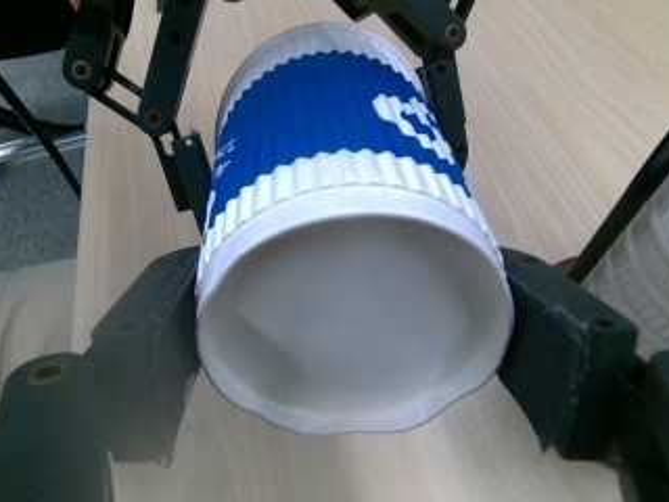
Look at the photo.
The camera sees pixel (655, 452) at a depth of 65 mm.
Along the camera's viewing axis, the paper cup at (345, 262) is 72 mm out.
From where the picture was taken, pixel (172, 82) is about 128 mm away.
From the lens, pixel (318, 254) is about 70 mm away.
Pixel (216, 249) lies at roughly 72 mm from the camera.
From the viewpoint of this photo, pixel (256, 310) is 75 mm away.
